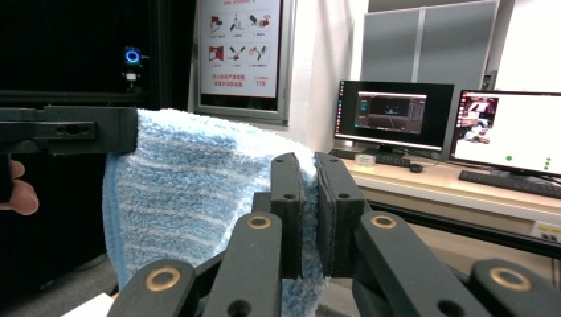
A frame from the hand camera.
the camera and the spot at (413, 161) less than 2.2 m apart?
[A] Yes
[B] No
A
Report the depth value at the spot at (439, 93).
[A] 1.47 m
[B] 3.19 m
A
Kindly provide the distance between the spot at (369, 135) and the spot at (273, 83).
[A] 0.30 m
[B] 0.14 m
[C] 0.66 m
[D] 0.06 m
C
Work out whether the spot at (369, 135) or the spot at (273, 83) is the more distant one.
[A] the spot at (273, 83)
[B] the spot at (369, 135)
B
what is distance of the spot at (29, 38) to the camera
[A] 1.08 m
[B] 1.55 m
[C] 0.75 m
A
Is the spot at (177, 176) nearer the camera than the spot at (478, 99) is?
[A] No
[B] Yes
B
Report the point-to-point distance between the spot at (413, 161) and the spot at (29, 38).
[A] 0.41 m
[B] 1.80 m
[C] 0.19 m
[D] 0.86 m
B
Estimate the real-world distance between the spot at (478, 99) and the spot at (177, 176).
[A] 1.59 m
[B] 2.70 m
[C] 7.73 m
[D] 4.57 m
A
